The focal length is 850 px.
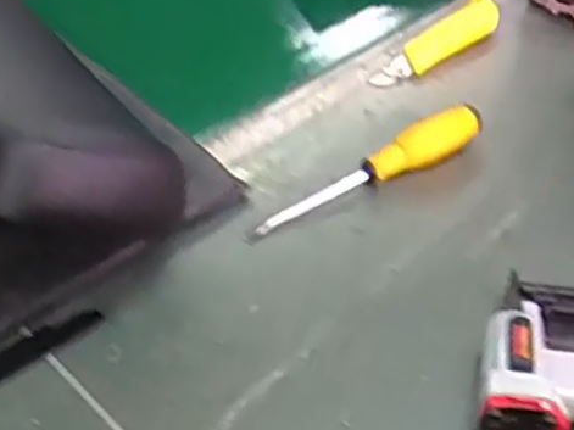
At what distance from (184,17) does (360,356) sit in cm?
66.5

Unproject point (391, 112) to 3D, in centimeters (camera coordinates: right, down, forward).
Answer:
(9.8, -9.5, 79.2)

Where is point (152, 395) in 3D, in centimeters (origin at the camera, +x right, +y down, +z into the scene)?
(-8.9, 12.0, 56.3)

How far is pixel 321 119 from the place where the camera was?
0.774 meters

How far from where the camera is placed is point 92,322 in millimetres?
608

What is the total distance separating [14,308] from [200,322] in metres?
0.133

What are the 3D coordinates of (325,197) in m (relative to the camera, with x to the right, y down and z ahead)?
(0.032, -0.014, 0.695)

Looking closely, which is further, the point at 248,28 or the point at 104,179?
the point at 248,28

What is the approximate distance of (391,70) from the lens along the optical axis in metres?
0.826

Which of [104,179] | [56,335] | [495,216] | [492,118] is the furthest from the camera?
[492,118]

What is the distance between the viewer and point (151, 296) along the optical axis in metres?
0.621

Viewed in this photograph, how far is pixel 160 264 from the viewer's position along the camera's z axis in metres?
0.644

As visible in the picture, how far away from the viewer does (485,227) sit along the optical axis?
0.659 meters

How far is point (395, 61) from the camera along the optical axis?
83.1 cm

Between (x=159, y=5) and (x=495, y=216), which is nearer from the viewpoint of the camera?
(x=495, y=216)

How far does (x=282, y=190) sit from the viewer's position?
0.725 metres

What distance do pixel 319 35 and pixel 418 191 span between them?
46.1 cm

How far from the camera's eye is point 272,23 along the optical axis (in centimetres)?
109.8

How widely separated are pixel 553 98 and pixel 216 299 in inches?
14.76

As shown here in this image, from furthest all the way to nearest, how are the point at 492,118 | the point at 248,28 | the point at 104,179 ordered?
1. the point at 248,28
2. the point at 492,118
3. the point at 104,179

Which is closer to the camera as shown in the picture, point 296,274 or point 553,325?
point 553,325

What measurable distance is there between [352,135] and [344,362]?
25.6 cm

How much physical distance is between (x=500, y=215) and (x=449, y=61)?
0.208 metres
